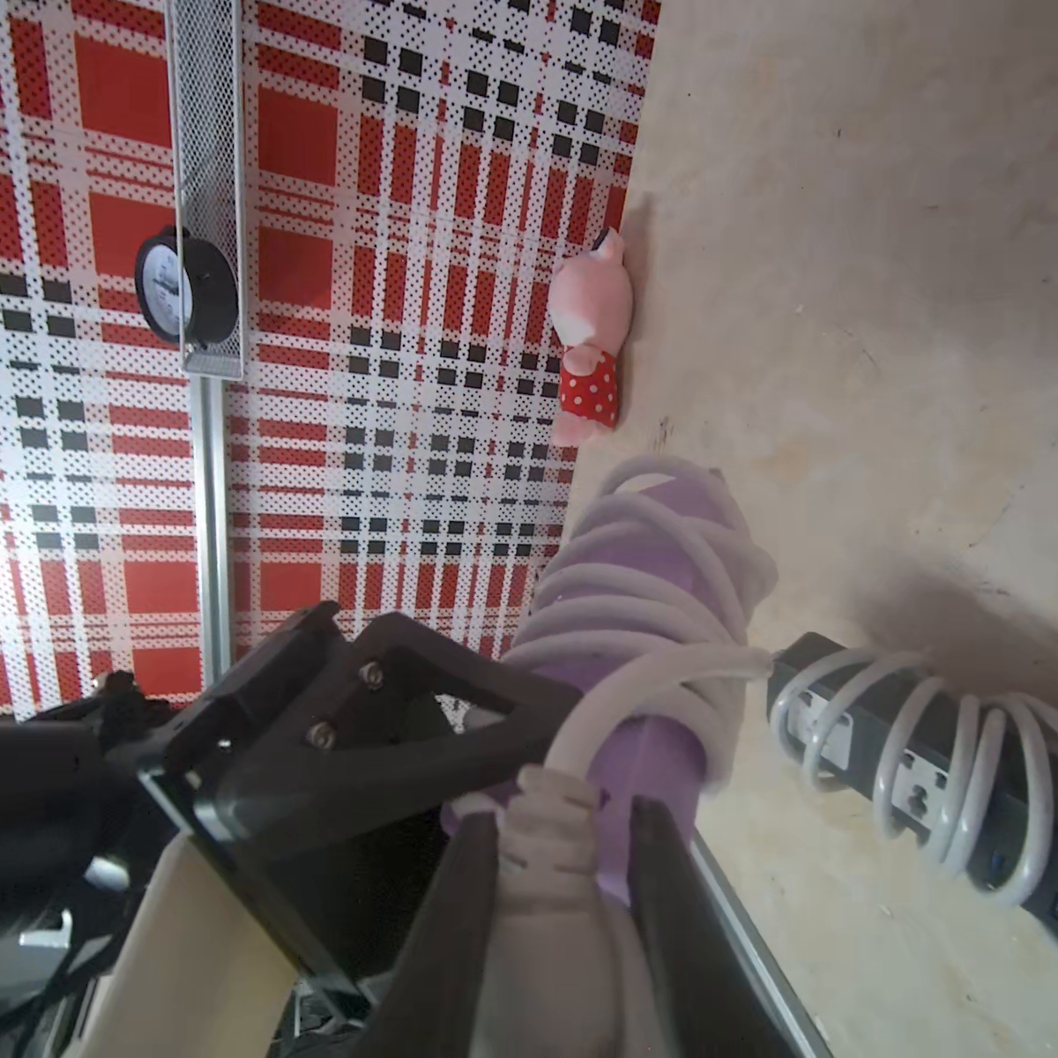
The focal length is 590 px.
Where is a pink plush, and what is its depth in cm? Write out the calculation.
Position in the image: (591, 299)
Endpoints: (558, 337), (625, 337)
Size in the image = 625 - 558 = 67 px
Physical size ≈ 7.0 cm
Distance = focal length * physical size / size in the image = 590 * 7.0 / 67 = 61.6 cm
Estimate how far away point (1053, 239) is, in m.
0.265
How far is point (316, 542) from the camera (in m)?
0.754
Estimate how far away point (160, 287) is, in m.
0.545
